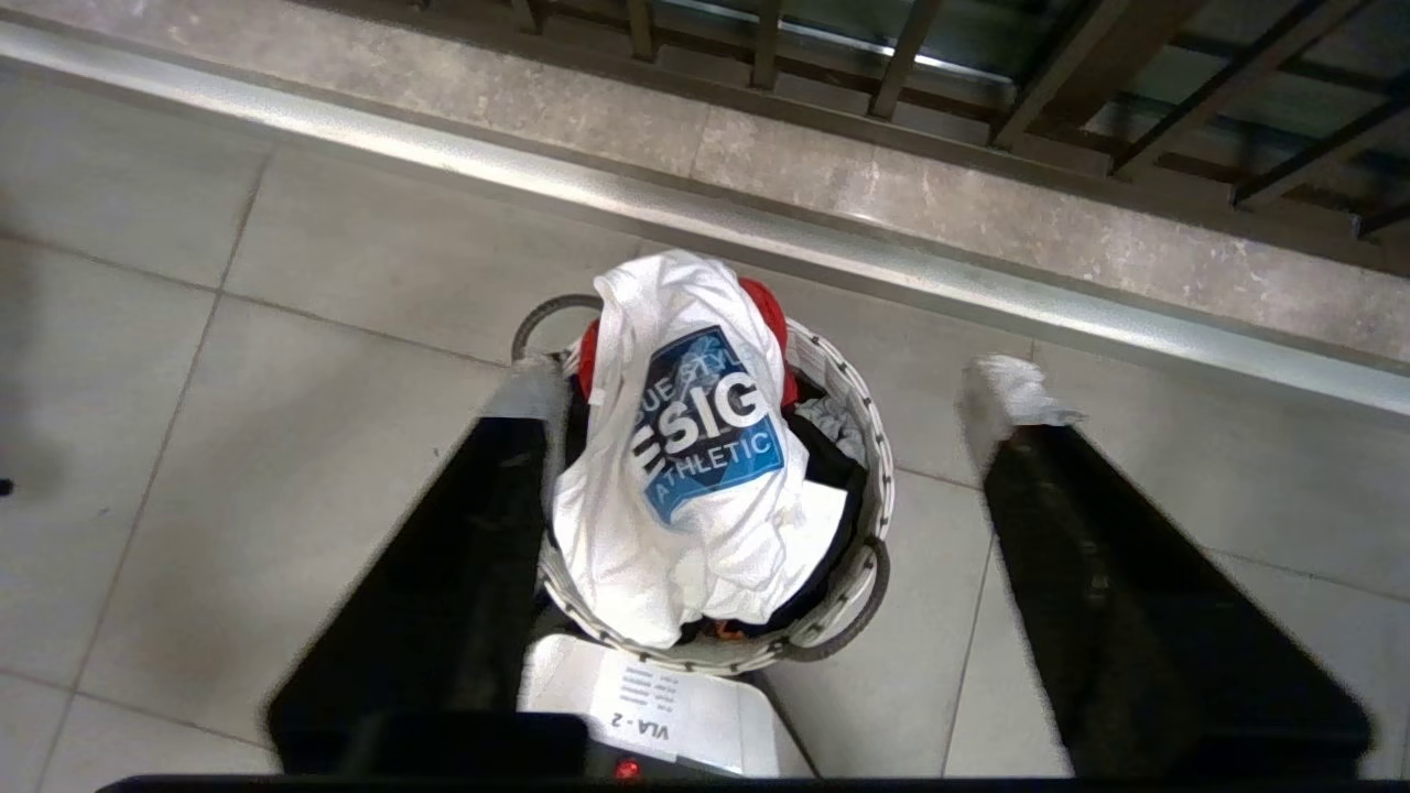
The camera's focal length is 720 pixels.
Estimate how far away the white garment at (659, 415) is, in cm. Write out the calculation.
True size ≈ 34.3 cm
Opposite edges: (614, 268), (722, 618)
Size in the image = √((722 − 614)² + (618 − 268)²) = 366 px
Distance = focal length × true size ÷ size in the image = 720 × 34.3 ÷ 366 = 67.5 cm
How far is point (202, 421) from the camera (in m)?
1.054
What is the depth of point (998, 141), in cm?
73.5
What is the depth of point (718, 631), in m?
0.720
